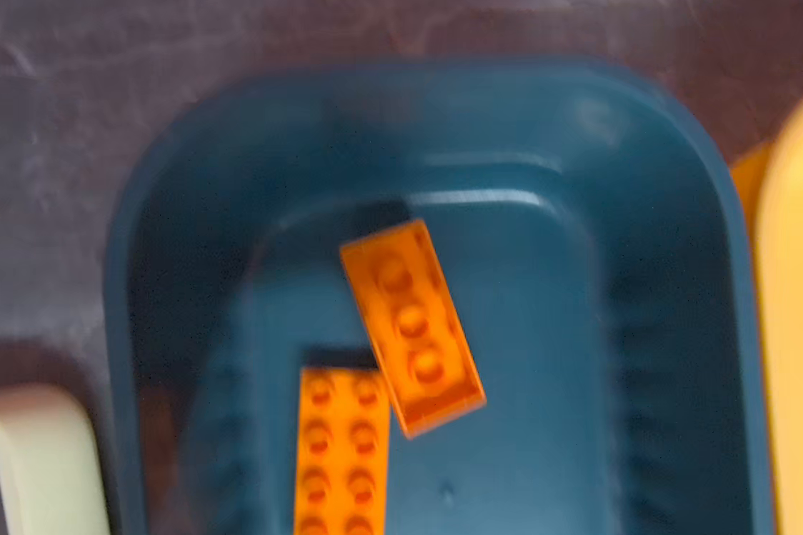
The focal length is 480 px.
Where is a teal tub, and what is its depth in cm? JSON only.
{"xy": [688, 303], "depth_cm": 14.6}
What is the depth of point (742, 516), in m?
0.13
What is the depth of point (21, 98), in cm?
17.0
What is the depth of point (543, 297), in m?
0.19
